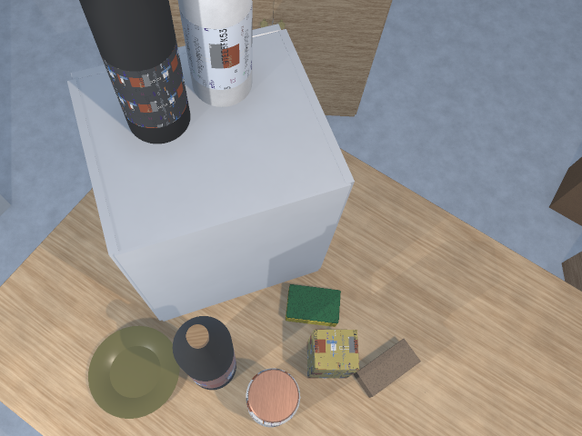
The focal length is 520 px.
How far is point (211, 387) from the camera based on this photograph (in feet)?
3.02

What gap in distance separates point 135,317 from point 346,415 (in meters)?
0.44

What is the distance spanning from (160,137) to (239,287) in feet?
1.23

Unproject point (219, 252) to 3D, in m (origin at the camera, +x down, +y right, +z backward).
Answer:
(0.052, -0.106, -0.777)

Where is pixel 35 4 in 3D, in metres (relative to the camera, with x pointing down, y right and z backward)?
(-1.030, -1.227, -2.494)

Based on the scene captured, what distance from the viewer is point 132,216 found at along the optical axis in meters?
0.68

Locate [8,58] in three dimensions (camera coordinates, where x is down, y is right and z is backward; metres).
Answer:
(-0.727, -1.287, -2.361)

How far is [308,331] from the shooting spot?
102.7cm

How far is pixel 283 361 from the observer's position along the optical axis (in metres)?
1.00

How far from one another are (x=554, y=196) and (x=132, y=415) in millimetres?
1990

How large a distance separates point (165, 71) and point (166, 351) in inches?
22.60

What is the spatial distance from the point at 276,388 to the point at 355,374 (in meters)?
0.20

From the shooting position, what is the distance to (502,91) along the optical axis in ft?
8.11

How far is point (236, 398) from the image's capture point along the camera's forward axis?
96.8 centimetres

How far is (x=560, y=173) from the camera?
231.4cm

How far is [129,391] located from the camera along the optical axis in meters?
0.96

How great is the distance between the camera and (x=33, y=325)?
0.99m

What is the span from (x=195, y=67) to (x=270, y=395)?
0.52m
